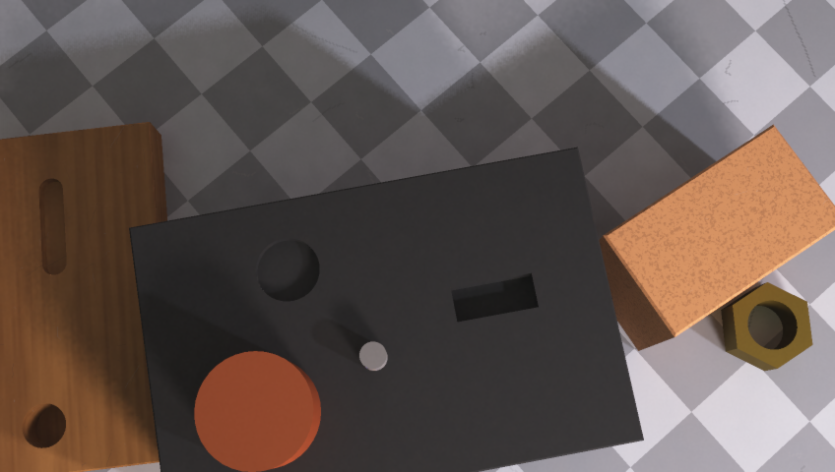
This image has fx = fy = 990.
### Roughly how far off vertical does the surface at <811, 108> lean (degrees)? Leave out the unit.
90

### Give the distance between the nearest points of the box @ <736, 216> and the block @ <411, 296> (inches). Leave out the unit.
0.2

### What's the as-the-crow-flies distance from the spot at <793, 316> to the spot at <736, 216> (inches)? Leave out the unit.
2.2

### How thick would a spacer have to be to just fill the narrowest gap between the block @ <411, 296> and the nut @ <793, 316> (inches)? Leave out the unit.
2.0

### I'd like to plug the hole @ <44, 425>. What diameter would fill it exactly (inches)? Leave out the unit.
0.6

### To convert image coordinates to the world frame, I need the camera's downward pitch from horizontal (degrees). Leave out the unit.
79

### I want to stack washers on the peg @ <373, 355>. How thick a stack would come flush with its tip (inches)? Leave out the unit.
0.3

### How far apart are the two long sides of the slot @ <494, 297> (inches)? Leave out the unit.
0.4

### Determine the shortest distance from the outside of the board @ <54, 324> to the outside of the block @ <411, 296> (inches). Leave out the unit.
0.2

